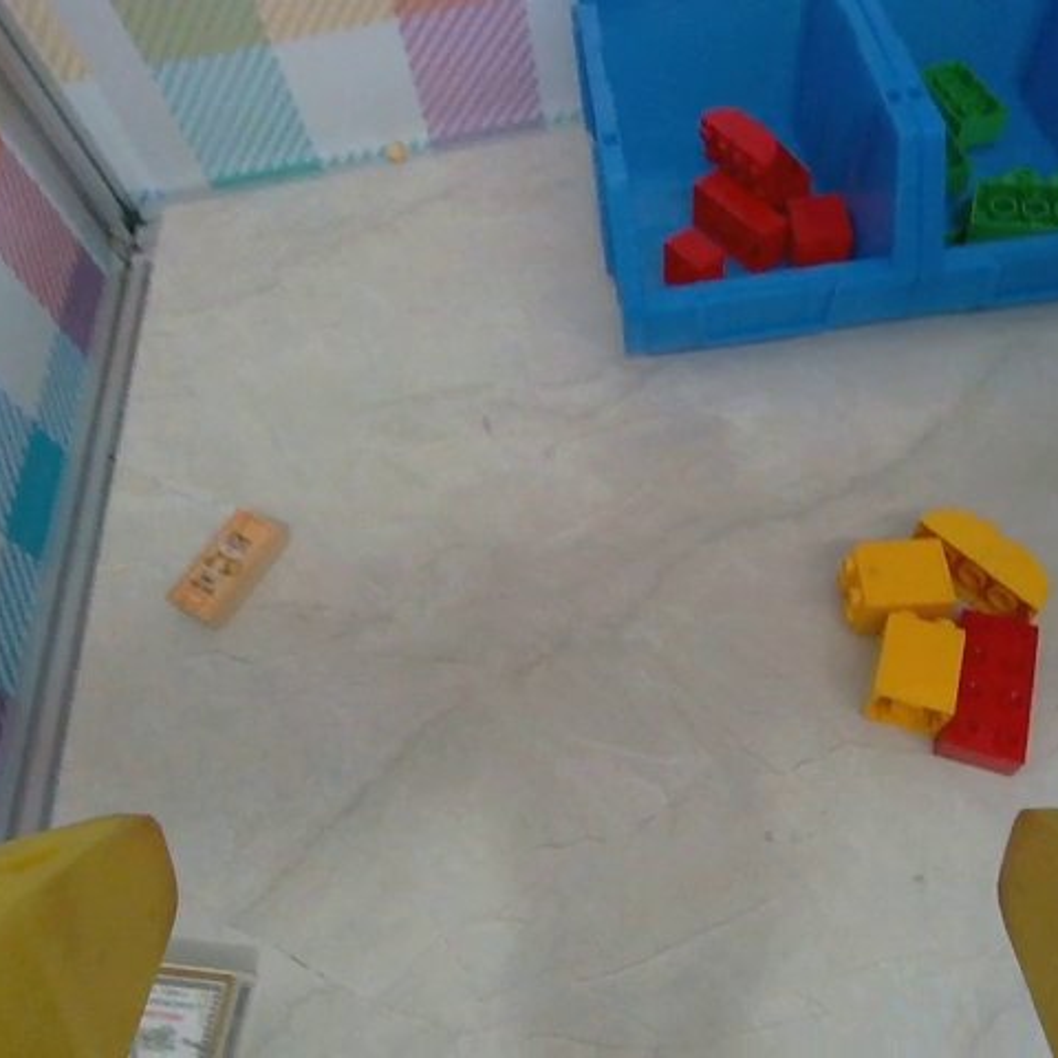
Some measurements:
Input: The small labelled box at pixel column 223, row 574 doesn't move. Which way, right or left, does the red lego at pixel column 988, row 732 need to travel in the image to reach it?
Output: left
Input: To bring the yellow lego at pixel column 889, row 574 to the small labelled box at pixel column 223, row 574, is the motion to the right or to the left in the image?
Output: left
Input: Quick check: is the small labelled box at pixel column 223, row 574 more than 6cm wide?
Output: Nope.
